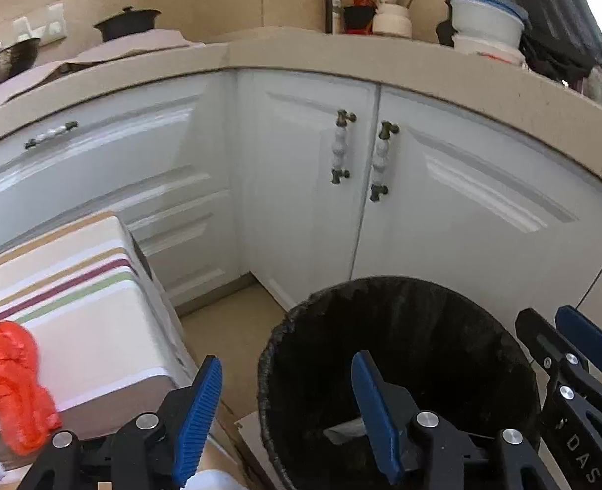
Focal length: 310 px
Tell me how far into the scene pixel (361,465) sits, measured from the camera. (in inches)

11.6

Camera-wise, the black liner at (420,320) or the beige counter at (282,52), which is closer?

black liner

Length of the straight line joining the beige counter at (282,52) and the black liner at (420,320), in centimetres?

46.5

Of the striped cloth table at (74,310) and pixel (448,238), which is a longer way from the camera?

pixel (448,238)

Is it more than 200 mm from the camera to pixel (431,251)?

yes

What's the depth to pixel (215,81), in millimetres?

597

